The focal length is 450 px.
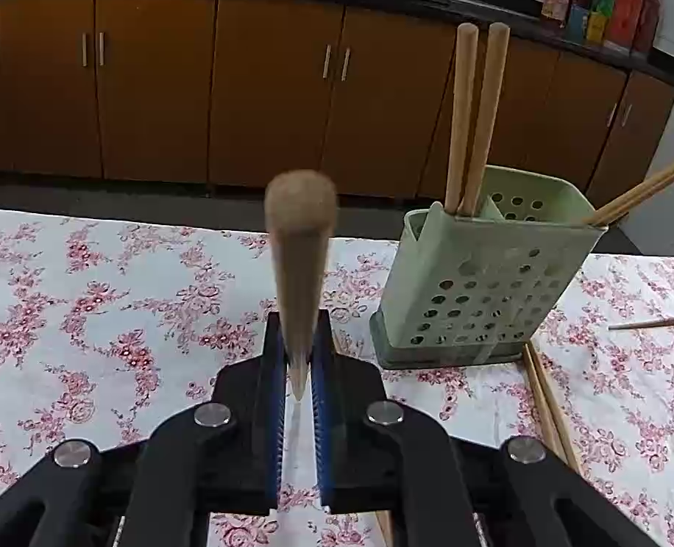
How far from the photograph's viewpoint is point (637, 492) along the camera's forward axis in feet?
0.880

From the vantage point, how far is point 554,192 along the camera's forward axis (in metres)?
0.305

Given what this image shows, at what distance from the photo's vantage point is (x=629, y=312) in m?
0.439

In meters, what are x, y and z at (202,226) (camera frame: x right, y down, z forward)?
(-0.433, -0.147, 1.420)

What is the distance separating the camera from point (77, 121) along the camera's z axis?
125.8cm

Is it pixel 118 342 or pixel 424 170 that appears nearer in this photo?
pixel 118 342

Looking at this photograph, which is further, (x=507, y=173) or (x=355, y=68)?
(x=355, y=68)

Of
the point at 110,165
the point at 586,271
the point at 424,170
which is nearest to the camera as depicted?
the point at 586,271

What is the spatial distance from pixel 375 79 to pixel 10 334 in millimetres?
1297

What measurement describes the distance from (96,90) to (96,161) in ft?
0.869

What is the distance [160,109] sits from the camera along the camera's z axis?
1.289 metres

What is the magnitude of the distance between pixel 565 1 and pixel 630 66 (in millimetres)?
483

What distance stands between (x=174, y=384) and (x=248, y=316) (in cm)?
8.3

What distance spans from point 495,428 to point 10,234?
1.471 feet

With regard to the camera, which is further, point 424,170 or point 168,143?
point 424,170

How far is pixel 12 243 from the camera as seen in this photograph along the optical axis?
1.114ft

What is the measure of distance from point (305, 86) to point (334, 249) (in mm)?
1052

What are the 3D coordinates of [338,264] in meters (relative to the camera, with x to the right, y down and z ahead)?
(0.001, -0.008, 0.410)

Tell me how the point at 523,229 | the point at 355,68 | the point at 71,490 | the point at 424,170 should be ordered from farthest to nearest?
the point at 424,170, the point at 355,68, the point at 523,229, the point at 71,490

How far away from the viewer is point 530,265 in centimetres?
28.0

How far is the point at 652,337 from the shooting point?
0.414m

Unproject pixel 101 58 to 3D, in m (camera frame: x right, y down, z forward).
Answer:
(-0.715, -0.641, 1.134)

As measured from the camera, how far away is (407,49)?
1.273 m
